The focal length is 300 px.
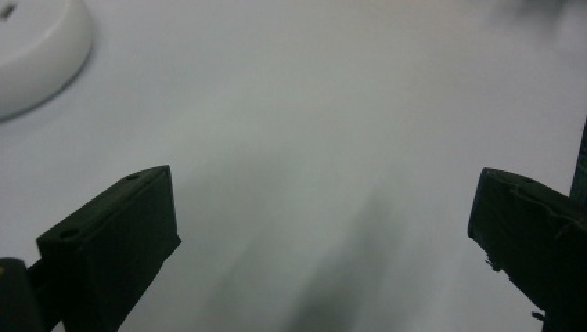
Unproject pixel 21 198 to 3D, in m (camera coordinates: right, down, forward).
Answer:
(-0.121, 0.014, 0.133)

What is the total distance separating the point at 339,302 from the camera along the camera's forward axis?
5.06 inches

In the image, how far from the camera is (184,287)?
123mm

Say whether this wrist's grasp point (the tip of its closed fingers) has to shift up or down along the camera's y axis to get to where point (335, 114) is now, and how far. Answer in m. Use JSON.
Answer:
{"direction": "up", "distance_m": 0.039}

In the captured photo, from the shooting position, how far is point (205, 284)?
0.12 metres

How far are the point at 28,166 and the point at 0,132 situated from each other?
0.03 m

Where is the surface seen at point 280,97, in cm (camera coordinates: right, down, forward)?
(-0.8, -4.2, 18.5)

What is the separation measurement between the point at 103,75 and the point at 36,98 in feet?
0.12

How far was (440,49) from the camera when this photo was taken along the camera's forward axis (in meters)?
0.23

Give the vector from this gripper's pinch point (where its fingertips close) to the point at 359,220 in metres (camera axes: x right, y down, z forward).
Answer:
(0.023, 0.020, 0.036)

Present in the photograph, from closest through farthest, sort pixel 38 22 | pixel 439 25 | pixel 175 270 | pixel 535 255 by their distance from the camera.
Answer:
pixel 535 255
pixel 175 270
pixel 38 22
pixel 439 25

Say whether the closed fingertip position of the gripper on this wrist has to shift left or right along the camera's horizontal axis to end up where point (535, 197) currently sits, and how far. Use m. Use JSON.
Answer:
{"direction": "right", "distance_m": 0.046}

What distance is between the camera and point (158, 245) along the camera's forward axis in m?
0.08

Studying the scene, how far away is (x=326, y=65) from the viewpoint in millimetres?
205

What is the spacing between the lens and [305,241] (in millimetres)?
140

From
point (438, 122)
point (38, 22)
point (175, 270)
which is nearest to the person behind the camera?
point (175, 270)

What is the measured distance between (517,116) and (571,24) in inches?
6.27

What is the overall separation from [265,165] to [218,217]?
0.04 metres

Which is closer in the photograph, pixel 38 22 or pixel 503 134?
pixel 38 22

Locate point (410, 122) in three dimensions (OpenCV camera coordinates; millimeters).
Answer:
(73, -28, 188)

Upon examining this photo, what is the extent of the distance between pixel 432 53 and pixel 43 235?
252mm

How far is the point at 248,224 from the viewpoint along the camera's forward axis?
0.14 m

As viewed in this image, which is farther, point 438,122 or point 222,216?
point 438,122

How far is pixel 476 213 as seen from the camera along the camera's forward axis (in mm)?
84

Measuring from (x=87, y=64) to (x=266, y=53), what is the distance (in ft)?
0.36

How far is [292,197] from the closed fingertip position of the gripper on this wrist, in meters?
0.04
